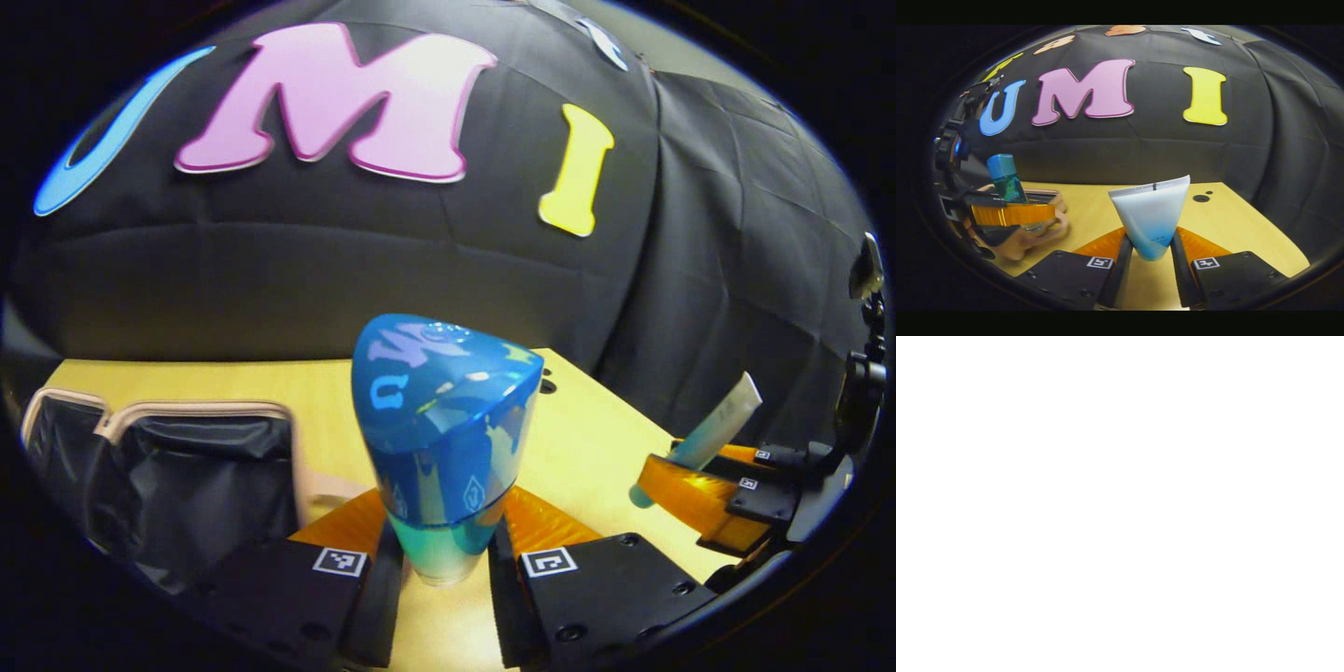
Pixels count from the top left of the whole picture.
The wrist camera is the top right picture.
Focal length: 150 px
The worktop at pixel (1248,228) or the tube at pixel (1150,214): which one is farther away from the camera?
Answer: the worktop
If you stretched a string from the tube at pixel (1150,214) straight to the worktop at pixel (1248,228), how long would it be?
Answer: about 314mm
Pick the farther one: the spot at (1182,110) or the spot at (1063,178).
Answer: the spot at (1063,178)
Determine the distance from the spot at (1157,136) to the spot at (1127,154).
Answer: about 125mm
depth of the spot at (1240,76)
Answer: about 346mm
